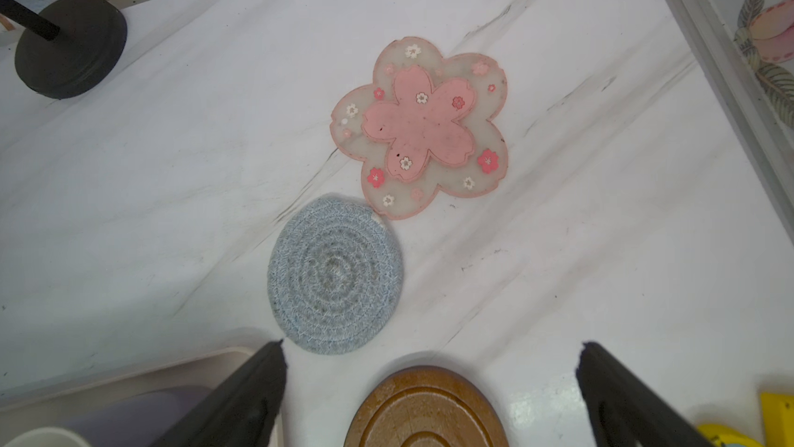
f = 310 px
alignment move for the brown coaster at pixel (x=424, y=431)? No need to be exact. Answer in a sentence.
The in-plane displacement between the gripper axis and the brown coaster at pixel (x=424, y=431) amounts to 0 cm to the left and 14 cm down.

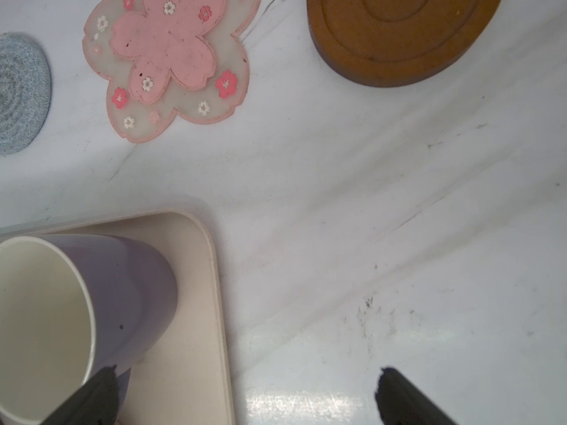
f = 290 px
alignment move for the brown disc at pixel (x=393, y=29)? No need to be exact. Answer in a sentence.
The in-plane displacement between the gripper axis and the brown disc at pixel (x=393, y=29) amounts to 9 cm to the right and 11 cm up.

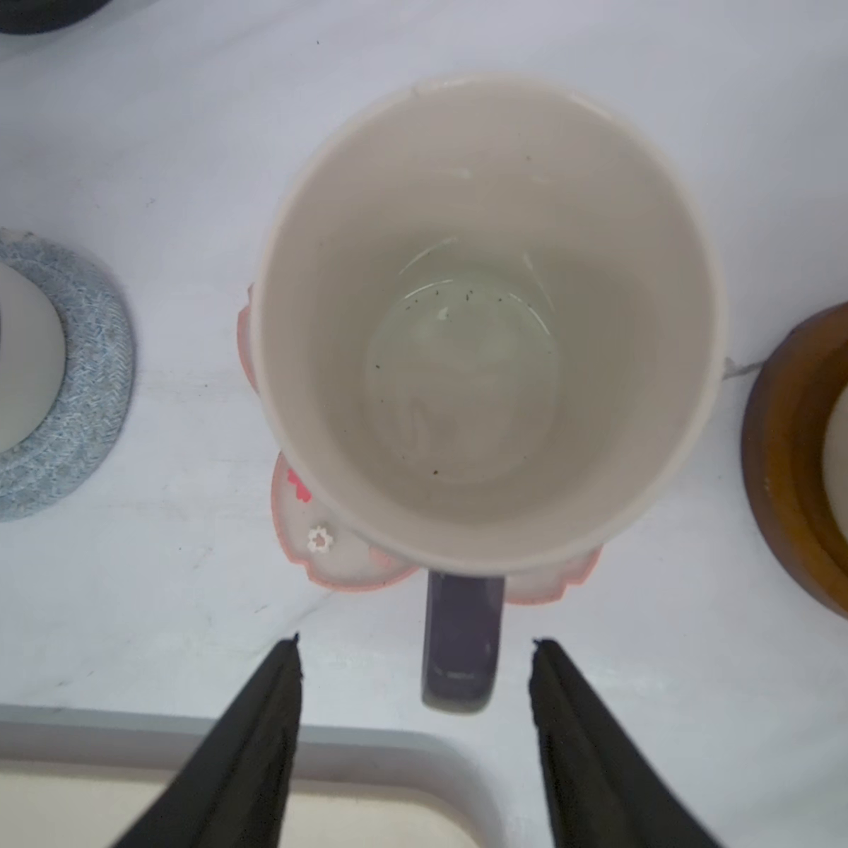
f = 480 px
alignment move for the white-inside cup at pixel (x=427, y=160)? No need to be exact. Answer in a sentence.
The in-plane displacement between the gripper axis and the white-inside cup at pixel (x=427, y=160) amounts to 0 cm to the right and 8 cm up.

